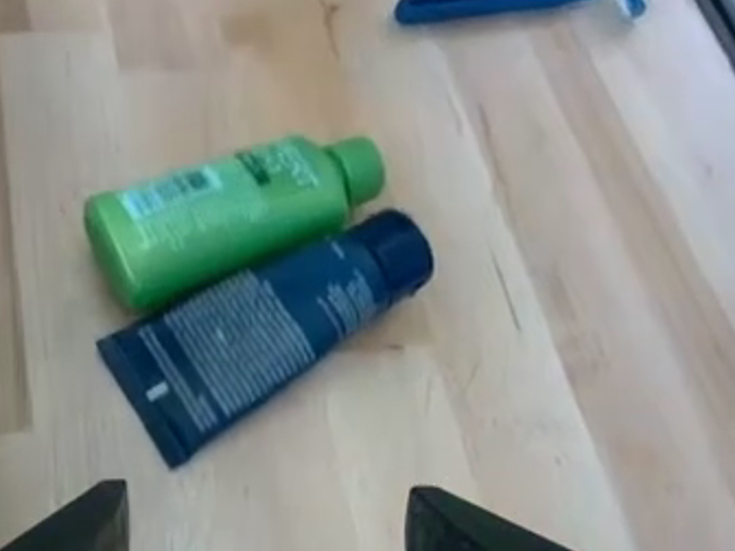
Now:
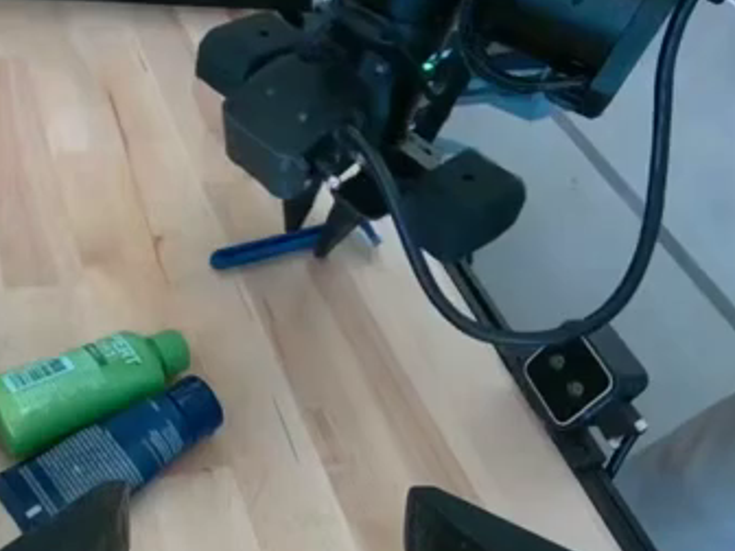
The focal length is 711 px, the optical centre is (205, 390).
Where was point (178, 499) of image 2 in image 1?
[356, 387]
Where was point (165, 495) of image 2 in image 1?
[337, 380]
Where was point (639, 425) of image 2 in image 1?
out of view
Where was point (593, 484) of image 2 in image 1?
out of view
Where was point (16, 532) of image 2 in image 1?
[132, 418]
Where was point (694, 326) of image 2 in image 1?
out of view
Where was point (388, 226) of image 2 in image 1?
[656, 6]
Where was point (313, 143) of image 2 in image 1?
moved
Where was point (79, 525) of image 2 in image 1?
on the gripper
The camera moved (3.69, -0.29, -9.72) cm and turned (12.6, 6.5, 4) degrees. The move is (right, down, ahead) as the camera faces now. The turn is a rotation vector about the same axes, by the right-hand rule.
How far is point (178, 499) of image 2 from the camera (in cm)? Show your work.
Match in image 1: (356, 387)
Lens distortion: small
Without the rotation = (356, 387) rotated by (-12.6, -6.5, -4) degrees = (280, 537)
Disparity in x = 280 − 178 = 102 px
Pixels from centre = 280 − 205 = 75 px
Depth = (focal length × move right − pixels from centre × move ahead) / disparity = (711 × 3.69 − 75 × (-9.72)) / 102 = (2623.59 − (-729)) / 102 = 3352.59 / 102 = 32.9 cm
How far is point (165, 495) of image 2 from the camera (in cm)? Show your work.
Match in image 1: (337, 380)
Lens distortion: small
Without the rotation = (337, 380) rotated by (-12.6, -6.5, -4) degrees = (261, 531)
Disparity in x = 261 − 165 = 96 px
Pixels from centre = 261 − 205 = 56 px
Depth = (focal length × move right − pixels from centre × move ahead) / disparity = (711 × 3.69 − 56 × (-9.72)) / 96 = (2623.59 − (-544.32)) / 96 = 3167.91 / 96 = 33.0 cm
